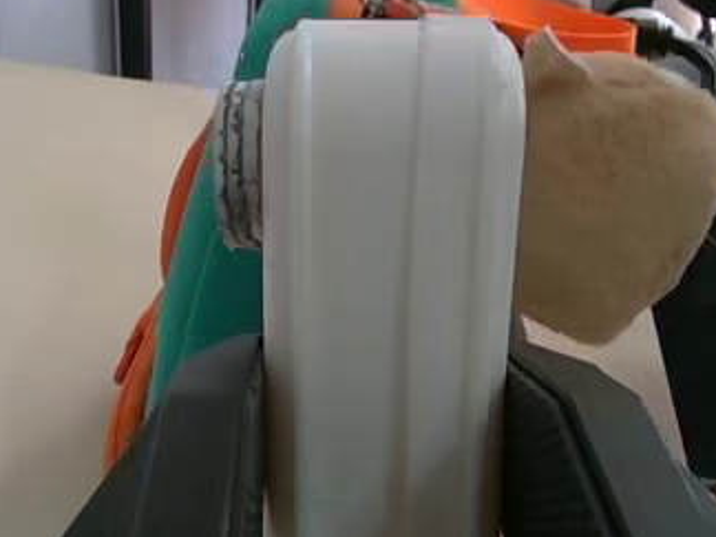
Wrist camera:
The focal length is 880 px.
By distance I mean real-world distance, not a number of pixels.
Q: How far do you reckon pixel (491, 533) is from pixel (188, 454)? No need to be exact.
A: 3 cm
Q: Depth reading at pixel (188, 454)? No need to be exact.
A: 7 cm
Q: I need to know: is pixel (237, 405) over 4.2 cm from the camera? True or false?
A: true
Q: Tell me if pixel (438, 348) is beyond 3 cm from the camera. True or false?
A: true
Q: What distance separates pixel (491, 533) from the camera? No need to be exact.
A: 9 cm
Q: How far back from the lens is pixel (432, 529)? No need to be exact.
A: 8 cm
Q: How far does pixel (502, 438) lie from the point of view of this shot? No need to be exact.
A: 9 cm
